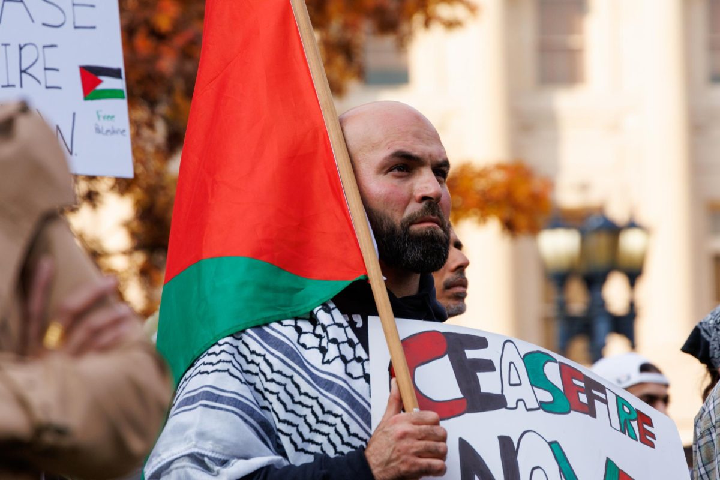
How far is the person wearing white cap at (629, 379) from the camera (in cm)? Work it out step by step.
Edges: (591, 366), (667, 411)
Actual span ~ 36.2 cm
Span in pixels = sqrt((667 - 591)**2 + (411 - 366)**2) = 88 px
Focal length ~ 2220 px
Depth = focal length * actual span / span in pixels = 2220 * 36.2 / 88 = 913.2 cm
